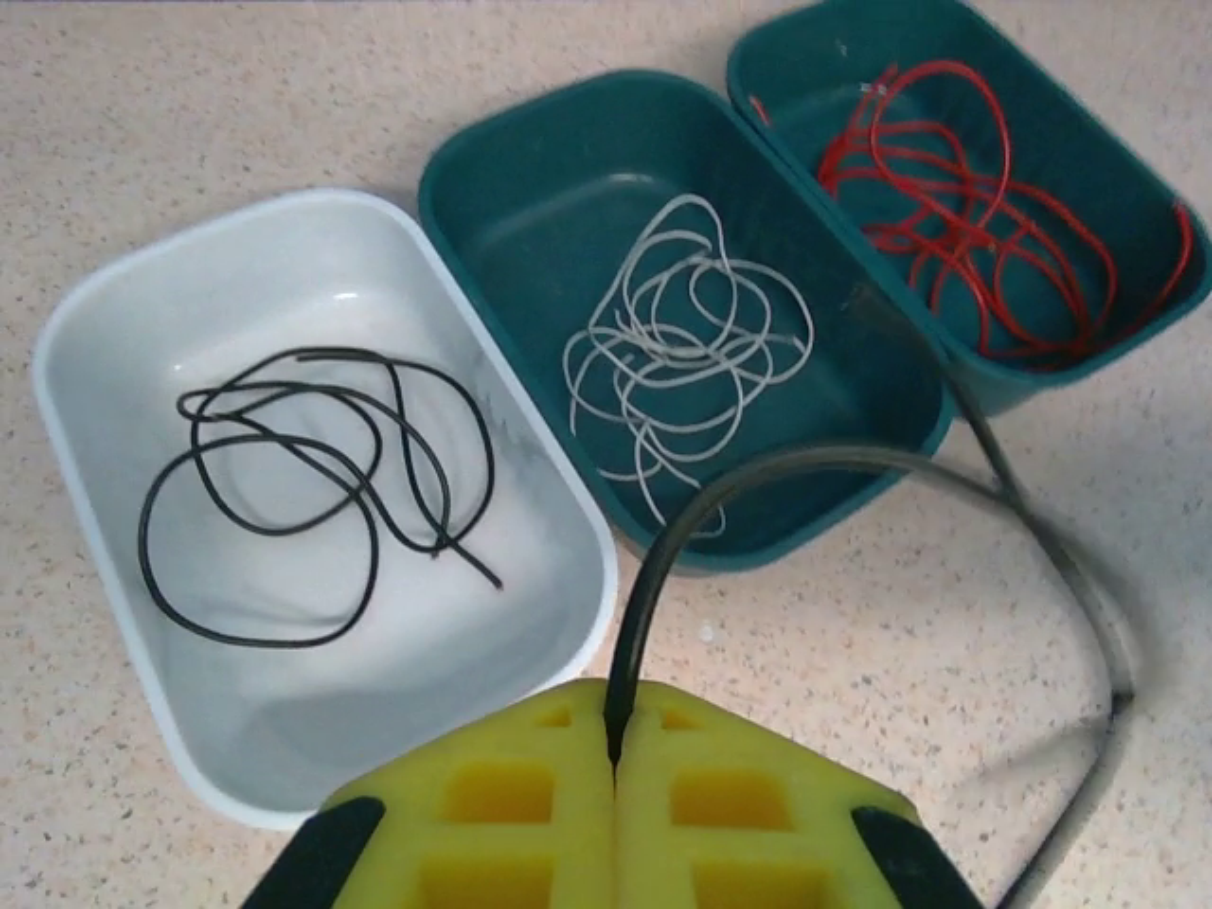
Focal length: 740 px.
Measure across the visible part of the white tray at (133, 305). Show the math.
Actual span ≈ 16.1 cm
Opposite edges: (109, 596), (511, 377)
Span in pixels = √((511 − 109)² + (596 − 377)²) = 458 px
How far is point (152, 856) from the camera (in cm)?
27.8
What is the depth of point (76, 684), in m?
0.300
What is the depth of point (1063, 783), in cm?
31.0
